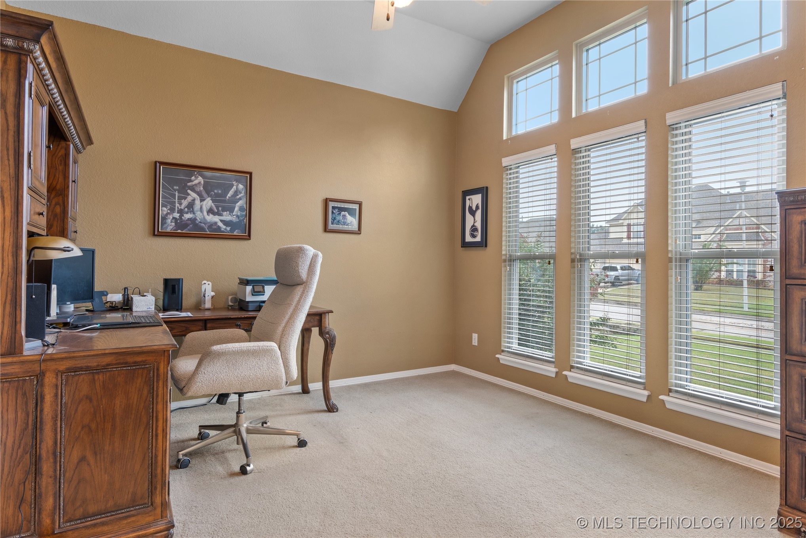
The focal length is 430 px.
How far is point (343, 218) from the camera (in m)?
3.867
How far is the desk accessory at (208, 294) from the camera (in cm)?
322.3
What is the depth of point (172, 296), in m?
3.042
